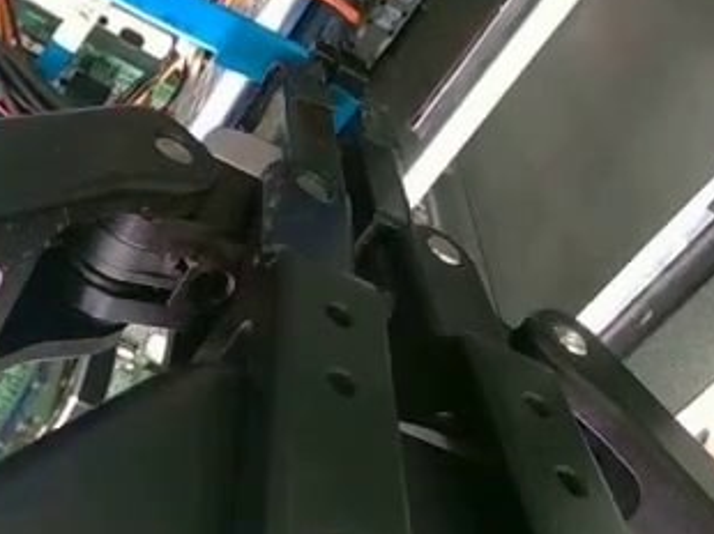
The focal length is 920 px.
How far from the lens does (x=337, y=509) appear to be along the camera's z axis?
0.228ft

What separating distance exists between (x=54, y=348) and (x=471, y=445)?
49mm

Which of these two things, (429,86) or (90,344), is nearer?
(90,344)

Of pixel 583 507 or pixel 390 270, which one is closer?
pixel 583 507

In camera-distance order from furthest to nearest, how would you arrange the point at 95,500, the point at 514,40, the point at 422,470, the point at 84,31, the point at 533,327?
the point at 84,31 → the point at 514,40 → the point at 533,327 → the point at 422,470 → the point at 95,500

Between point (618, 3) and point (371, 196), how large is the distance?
0.16 m

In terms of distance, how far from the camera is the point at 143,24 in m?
0.30

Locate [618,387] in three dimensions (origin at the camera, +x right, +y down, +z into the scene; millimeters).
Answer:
(32, 15, 118)

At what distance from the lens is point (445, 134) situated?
16.8cm

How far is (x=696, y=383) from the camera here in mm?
178

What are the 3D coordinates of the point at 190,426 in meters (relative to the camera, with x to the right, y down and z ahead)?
(-0.014, 0.014, 0.078)

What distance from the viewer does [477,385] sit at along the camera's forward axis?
0.318 feet

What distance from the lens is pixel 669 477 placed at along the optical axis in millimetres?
108

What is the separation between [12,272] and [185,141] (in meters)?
0.03

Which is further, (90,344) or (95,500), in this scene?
(90,344)

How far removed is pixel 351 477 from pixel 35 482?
0.078ft

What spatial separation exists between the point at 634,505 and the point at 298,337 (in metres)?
0.05

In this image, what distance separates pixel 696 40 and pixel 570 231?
0.178ft

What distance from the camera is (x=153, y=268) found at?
10.9 cm

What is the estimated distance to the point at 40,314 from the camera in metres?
0.10

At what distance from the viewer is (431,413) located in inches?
4.22

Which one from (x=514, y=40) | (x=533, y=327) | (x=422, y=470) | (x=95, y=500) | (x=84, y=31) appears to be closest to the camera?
(x=95, y=500)

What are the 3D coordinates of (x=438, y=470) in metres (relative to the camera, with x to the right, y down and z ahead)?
(0.008, 0.020, 0.092)
